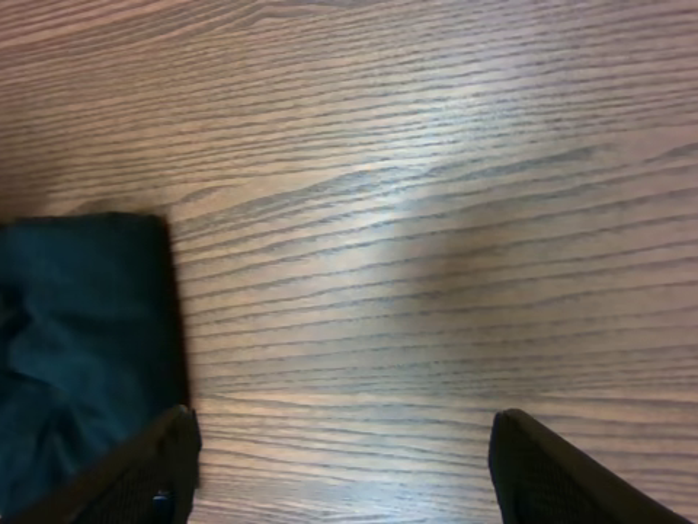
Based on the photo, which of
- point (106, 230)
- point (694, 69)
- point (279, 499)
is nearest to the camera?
point (694, 69)

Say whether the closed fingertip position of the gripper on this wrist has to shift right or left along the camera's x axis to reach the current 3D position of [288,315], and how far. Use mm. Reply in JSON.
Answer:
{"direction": "left", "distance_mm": 32}

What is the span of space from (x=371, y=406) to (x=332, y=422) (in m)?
0.025

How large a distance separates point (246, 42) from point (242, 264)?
116 millimetres

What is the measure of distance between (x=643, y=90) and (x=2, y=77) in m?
0.345

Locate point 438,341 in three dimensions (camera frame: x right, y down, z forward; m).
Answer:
(0.046, 0.041, 0.245)

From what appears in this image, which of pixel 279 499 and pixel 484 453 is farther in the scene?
pixel 279 499

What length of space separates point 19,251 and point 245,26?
16.6 centimetres

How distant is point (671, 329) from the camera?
0.726 feet

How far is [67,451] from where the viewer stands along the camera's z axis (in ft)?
0.858

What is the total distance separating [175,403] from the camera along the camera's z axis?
0.269 metres

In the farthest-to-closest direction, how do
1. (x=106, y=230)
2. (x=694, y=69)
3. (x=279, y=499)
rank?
(x=279, y=499)
(x=106, y=230)
(x=694, y=69)

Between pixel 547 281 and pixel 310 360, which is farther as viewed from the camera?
pixel 310 360

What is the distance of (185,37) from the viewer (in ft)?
0.815

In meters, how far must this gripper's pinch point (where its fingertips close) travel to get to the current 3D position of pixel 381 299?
0.155

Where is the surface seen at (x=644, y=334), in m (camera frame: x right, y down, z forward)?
(0.140, 0.034, 0.224)

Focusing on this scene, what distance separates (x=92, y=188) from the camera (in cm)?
27.4

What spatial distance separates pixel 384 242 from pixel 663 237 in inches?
5.07

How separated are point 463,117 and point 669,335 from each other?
142 millimetres

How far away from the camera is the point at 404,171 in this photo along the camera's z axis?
0.773 feet

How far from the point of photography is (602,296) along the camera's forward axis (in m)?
0.225

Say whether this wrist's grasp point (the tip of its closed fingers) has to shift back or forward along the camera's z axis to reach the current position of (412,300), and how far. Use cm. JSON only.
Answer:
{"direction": "forward", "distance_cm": 15.0}

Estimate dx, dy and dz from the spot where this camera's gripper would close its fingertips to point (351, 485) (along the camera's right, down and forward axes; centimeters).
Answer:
(0.3, 9.3, 17.3)

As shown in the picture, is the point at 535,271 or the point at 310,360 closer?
the point at 535,271

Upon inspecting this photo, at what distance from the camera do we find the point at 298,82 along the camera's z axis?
0.240 metres

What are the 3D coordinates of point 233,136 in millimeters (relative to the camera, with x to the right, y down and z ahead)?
(-62, -67, 251)

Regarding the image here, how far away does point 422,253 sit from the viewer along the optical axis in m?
0.240
